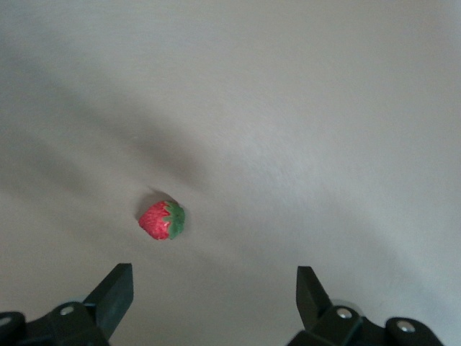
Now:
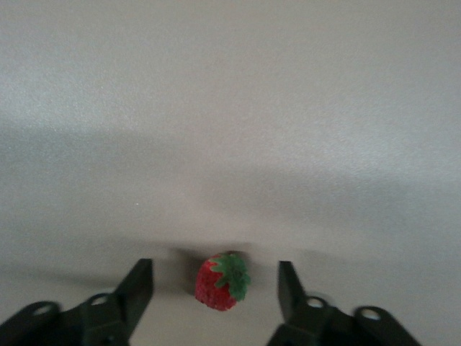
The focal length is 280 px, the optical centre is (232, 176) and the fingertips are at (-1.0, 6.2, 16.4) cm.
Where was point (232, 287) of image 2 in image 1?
[171, 226]
